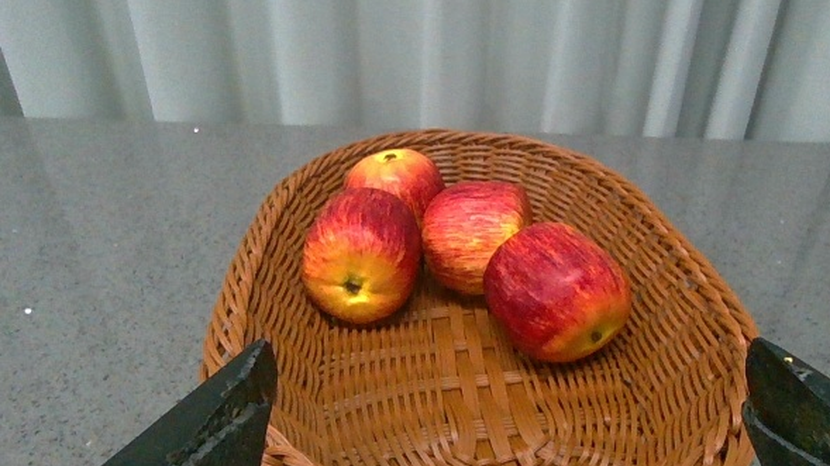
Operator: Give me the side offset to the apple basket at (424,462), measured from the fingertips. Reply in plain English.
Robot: 2.0 cm to the left to line up with the apple basket at (424,462).
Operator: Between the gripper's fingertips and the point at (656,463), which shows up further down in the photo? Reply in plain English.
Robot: In the photo, the point at (656,463) appears further down.
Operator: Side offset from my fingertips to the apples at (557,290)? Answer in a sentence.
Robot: It comes to 4.2 cm to the right.
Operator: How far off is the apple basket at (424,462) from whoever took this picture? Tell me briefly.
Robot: Around 24.2 cm.
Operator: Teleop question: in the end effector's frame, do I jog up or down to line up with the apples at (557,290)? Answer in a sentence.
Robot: To aim directly at the apples at (557,290), the end effector must shift, in its own frame, down.
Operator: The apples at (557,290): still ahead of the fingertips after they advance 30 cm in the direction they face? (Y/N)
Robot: N
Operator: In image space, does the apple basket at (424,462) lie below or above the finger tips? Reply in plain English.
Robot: The apple basket at (424,462) appears below the finger tips in the frame.
